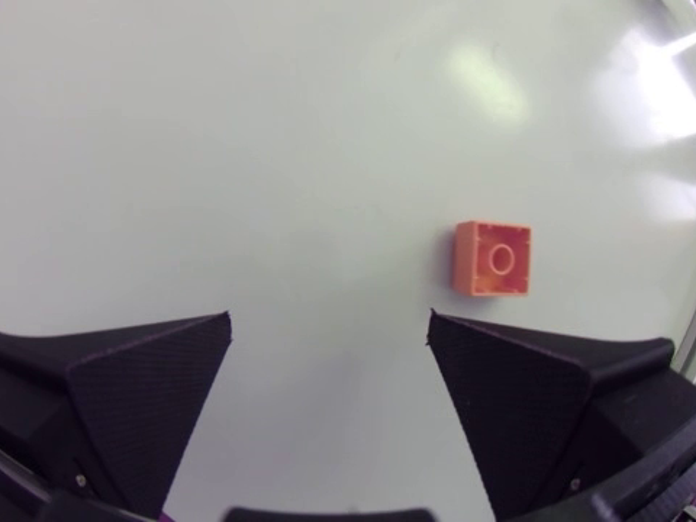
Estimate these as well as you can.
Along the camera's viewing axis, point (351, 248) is 14.8 centimetres out.
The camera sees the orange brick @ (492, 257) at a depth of 13.9 centimetres.
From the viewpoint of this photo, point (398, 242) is 15.1 centimetres away.
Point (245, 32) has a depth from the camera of 13.9 centimetres.
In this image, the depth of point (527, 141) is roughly 15.8 centimetres.
